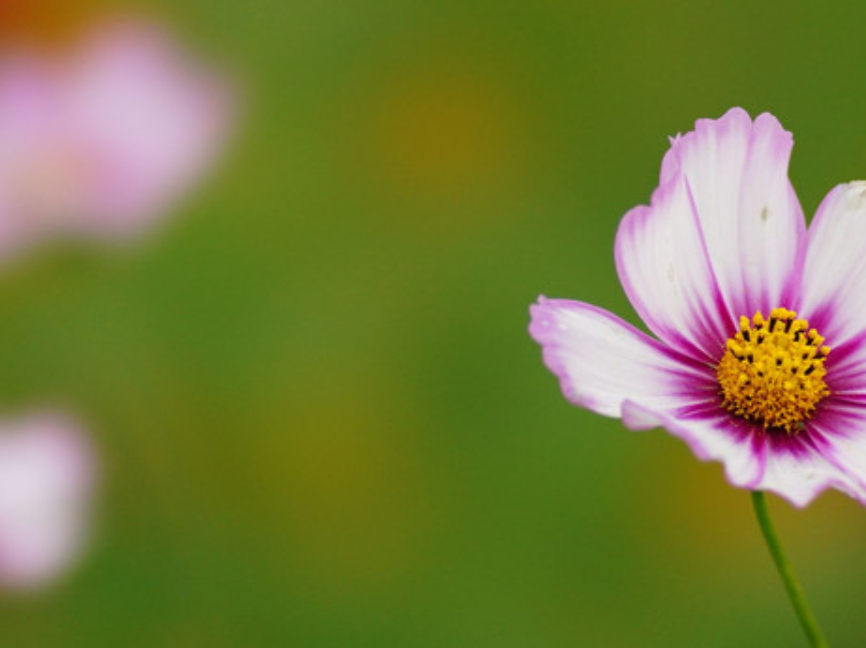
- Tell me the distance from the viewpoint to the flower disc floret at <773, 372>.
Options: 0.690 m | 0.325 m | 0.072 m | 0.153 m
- 0.325 m
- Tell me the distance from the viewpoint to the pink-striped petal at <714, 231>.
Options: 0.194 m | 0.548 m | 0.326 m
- 0.326 m
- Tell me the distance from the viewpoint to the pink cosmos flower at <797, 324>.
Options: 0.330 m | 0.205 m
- 0.330 m
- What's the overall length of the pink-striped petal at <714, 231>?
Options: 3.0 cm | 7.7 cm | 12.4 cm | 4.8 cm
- 3.0 cm
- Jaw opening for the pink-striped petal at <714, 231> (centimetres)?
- 2.0 cm.
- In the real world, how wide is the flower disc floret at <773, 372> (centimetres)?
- 1.5 cm.
